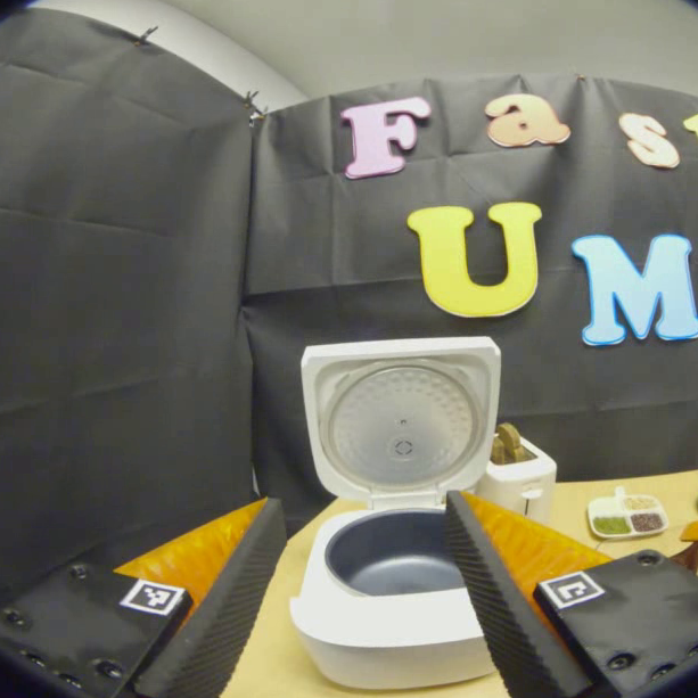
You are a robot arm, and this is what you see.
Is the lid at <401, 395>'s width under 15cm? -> no
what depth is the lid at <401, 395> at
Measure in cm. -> 46.7cm
